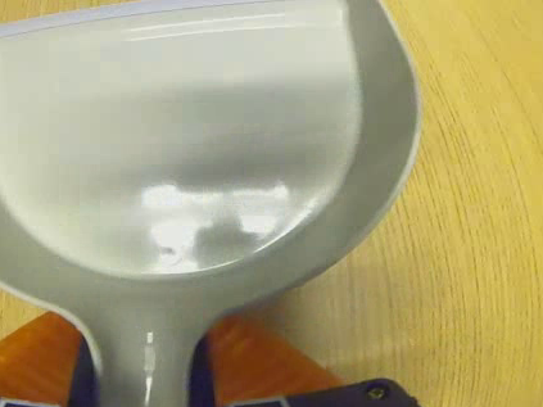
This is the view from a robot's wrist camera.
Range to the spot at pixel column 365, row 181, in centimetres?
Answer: Looks like 15.8 cm.
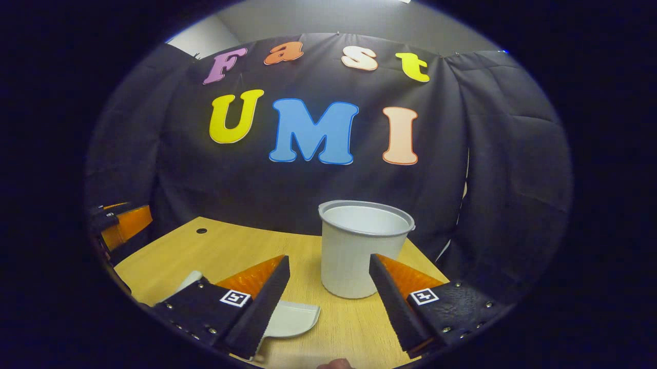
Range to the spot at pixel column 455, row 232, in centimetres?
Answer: Looks like 68.4 cm.
